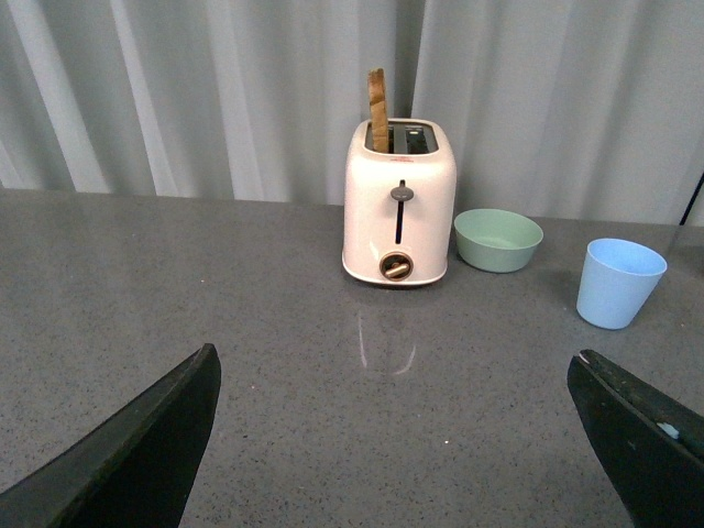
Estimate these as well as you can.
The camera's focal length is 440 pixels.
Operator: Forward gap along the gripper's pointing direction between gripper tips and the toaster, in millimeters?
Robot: 363 millimeters
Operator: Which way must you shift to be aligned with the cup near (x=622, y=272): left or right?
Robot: right
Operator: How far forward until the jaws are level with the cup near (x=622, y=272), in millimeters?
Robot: 312 millimeters
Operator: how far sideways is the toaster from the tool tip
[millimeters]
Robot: right 42 millimeters
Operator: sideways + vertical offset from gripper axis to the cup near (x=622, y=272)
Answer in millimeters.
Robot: right 272 millimeters and down 158 millimeters
